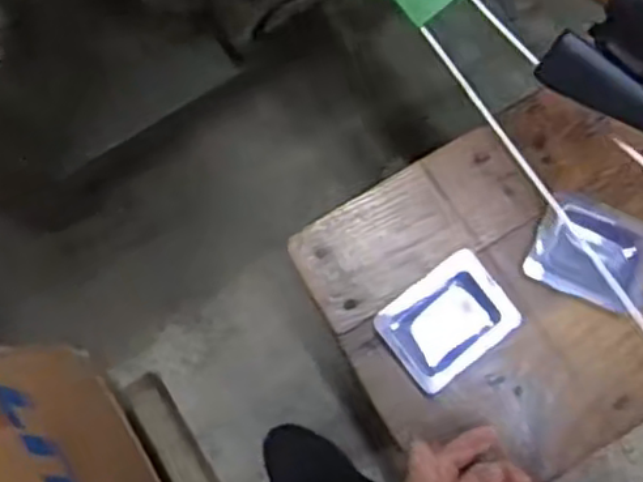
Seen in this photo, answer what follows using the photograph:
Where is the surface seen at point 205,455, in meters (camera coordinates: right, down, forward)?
(-0.140, 0.263, 1.089)

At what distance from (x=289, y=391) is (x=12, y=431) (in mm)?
477

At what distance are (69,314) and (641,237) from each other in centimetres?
74.1

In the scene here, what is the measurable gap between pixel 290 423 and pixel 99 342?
26.4cm

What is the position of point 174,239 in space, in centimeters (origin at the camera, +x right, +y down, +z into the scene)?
(-18.8, -0.3, 113.2)

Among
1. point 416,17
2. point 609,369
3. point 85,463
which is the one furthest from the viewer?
point 85,463

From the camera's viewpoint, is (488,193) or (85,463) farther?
(85,463)

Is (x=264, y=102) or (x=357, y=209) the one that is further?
(x=264, y=102)

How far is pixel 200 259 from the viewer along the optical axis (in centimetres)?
114.7

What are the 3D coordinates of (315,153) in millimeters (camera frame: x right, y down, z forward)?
(-7, -119, 1164)

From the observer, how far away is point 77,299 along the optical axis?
110.2 centimetres

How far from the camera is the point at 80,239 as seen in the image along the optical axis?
1095 millimetres

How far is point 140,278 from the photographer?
1.125m

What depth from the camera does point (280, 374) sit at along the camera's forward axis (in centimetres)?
106.6

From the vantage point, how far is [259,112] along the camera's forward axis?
1143mm

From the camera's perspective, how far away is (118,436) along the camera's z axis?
807 mm

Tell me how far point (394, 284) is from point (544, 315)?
0.114 metres

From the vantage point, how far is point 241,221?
116.2 centimetres

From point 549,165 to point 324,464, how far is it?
0.544 m

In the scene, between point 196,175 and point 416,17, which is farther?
point 196,175

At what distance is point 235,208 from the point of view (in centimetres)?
115.8

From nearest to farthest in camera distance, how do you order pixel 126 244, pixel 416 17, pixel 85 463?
pixel 416 17, pixel 85 463, pixel 126 244

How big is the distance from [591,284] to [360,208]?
0.595ft
